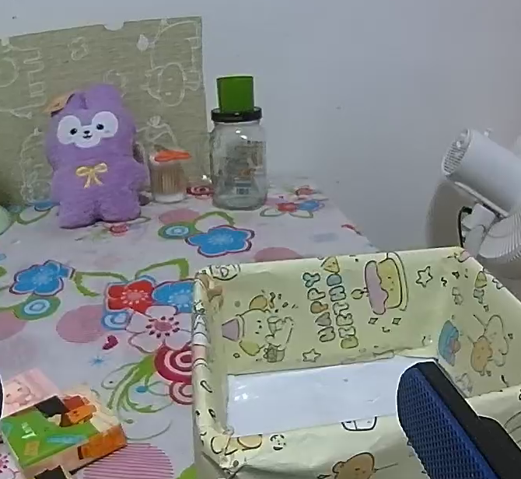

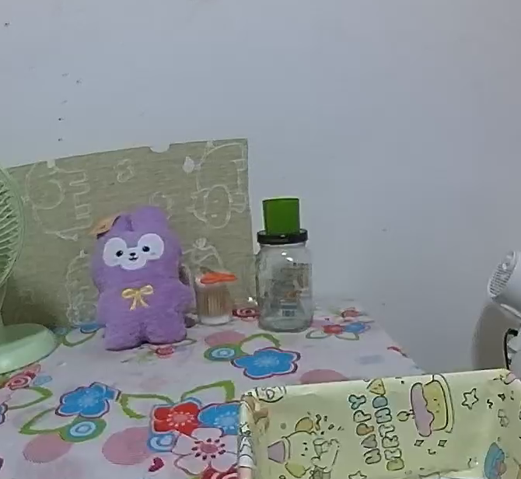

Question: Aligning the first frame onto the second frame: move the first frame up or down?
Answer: down

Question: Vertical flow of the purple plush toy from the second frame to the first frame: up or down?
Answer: up

